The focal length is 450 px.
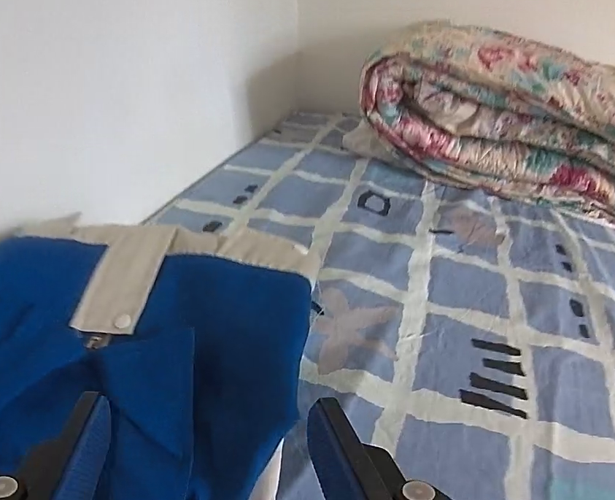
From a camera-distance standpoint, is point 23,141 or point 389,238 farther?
point 389,238

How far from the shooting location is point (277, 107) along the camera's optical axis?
125.8 centimetres

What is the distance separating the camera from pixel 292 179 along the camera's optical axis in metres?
0.887

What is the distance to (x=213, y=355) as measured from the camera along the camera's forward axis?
0.292 meters

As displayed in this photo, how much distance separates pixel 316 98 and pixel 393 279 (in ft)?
3.082

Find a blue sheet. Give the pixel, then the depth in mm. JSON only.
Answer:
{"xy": [530, 435], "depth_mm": 401}

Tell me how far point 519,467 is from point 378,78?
0.709m

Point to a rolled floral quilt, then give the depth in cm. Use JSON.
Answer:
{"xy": [522, 128], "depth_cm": 82.1}

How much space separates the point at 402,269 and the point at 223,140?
1.785 ft

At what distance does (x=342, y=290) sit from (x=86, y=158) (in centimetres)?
39.6

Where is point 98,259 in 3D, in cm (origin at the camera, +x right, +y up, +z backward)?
(-17.7, -0.7, -35.2)

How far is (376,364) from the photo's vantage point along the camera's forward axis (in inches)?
18.49

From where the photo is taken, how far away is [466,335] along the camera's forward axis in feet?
1.713

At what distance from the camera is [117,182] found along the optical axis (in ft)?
2.109

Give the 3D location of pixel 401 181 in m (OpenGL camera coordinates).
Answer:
(0.197, 0.140, -0.904)

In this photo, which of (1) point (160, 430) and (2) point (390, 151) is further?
(2) point (390, 151)

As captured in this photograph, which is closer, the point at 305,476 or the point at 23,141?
the point at 305,476

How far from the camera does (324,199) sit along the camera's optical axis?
808 mm

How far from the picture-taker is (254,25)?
1.014 m
